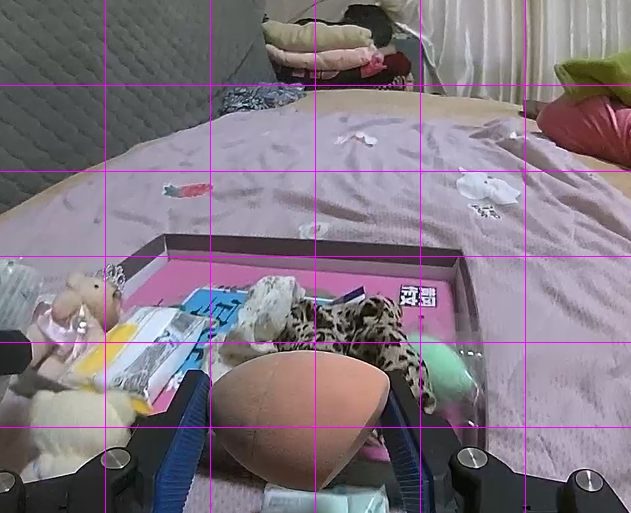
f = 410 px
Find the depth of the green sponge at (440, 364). 19.9 centimetres
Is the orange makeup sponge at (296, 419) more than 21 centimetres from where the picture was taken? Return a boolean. False
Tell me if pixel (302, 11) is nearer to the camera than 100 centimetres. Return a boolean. False
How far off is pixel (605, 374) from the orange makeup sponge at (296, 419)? 25.4 centimetres
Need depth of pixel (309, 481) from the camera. 8.7 centimetres
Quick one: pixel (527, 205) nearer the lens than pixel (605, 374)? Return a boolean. False
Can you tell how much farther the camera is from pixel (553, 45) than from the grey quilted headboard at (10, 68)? 152.4 centimetres
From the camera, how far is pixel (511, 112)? 126.8 centimetres
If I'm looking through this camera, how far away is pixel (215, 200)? 53.5 centimetres
